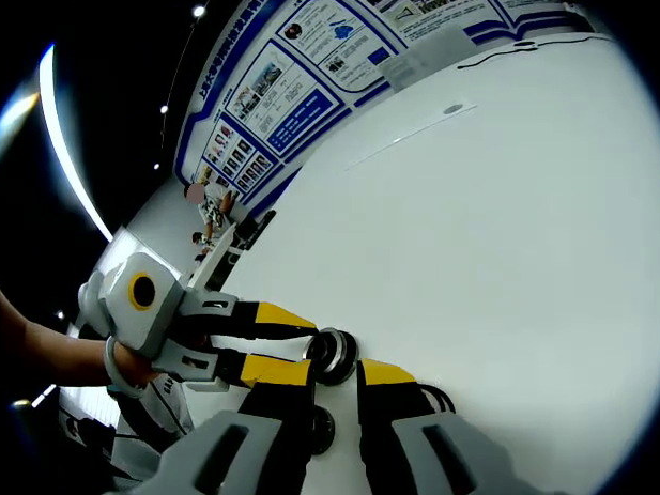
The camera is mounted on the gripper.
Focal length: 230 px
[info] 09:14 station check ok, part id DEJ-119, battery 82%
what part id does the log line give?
the log gives the part id as DEJ-119.
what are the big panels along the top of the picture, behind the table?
blue and white wall posters
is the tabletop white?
yes, it's white
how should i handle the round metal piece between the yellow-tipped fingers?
grip it firmly by its sides and keep it level so it doesn't slip or roll away.
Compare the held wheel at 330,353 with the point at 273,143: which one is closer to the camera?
The held wheel at 330,353 is nearer the lens.
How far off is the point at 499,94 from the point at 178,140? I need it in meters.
Somewhere around 4.165 m.
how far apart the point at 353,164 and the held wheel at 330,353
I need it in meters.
About 0.402 m, straight-line.
